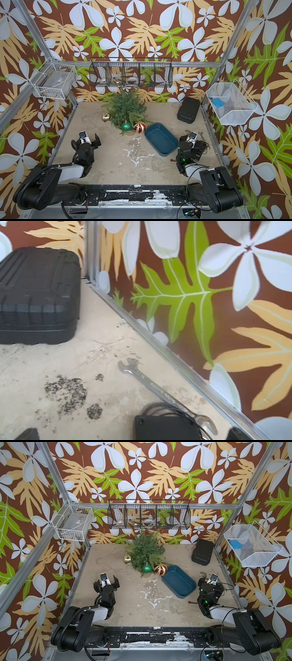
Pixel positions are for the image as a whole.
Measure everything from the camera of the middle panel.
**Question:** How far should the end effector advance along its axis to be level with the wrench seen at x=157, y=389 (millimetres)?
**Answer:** 141 mm

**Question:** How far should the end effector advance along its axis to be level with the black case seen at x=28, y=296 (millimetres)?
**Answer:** 198 mm

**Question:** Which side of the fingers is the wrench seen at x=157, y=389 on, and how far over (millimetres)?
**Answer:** 34 mm to the right

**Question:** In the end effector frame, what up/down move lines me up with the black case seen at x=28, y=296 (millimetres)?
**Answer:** 7 mm up

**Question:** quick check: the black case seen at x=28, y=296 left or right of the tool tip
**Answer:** Left

